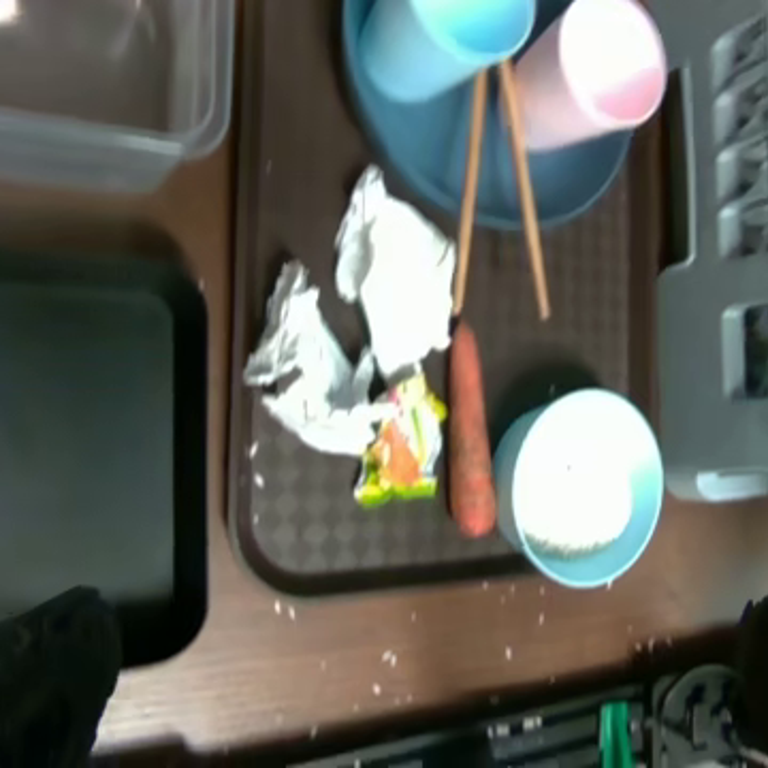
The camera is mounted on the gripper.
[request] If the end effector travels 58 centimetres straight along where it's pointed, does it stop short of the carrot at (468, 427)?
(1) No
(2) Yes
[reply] (1)
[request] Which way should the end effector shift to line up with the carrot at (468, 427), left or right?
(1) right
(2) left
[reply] (1)
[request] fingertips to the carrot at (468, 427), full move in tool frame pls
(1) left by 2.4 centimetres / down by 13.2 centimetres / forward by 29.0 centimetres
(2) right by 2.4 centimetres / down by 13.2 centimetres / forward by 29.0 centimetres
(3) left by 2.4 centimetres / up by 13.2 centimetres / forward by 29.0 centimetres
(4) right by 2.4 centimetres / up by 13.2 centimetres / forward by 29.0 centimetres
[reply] (2)
